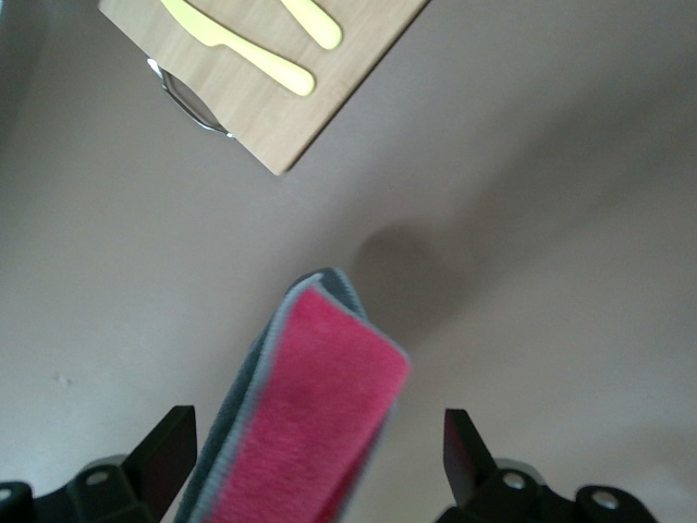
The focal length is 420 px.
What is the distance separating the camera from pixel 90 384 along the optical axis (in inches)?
24.93

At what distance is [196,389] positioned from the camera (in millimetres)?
587

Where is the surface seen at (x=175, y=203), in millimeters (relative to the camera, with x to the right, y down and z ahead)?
(-202, -69, 483)

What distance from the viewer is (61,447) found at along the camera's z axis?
0.71 meters

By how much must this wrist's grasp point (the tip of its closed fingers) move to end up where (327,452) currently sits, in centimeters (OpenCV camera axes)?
(0.0, 2.8, 3.1)

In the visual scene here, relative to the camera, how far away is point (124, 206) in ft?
1.64

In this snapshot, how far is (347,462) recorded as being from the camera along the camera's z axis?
0.644 feet

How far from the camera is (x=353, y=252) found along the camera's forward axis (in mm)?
458

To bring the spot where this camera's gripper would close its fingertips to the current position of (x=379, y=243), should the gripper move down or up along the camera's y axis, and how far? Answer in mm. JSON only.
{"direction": "up", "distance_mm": 81}

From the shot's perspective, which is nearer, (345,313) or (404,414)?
(345,313)

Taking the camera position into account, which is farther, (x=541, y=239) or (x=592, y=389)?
(x=592, y=389)

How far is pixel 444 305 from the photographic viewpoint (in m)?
0.46

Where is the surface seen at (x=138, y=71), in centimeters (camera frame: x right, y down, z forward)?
(-22.1, -19.9, 43.4)

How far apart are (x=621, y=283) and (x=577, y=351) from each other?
0.278ft

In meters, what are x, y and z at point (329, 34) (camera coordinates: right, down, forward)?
(-0.019, -0.200, 0.365)

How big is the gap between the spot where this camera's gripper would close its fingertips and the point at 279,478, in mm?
47

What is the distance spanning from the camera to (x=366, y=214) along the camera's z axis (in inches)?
17.28

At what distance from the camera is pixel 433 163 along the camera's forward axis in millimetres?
406

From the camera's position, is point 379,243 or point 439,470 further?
point 439,470

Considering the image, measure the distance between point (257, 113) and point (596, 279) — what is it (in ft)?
1.21

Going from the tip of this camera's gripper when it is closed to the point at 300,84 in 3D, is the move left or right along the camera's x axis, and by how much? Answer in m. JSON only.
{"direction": "left", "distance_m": 0.036}

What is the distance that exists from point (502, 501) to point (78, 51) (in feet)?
1.80

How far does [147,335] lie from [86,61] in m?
0.34

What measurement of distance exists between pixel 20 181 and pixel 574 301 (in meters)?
0.66

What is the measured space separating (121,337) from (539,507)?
607 mm

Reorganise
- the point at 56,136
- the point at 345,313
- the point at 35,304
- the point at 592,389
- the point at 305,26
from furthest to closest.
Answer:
the point at 35,304 → the point at 56,136 → the point at 592,389 → the point at 305,26 → the point at 345,313

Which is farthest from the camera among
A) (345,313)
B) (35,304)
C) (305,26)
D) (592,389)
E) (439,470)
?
(35,304)
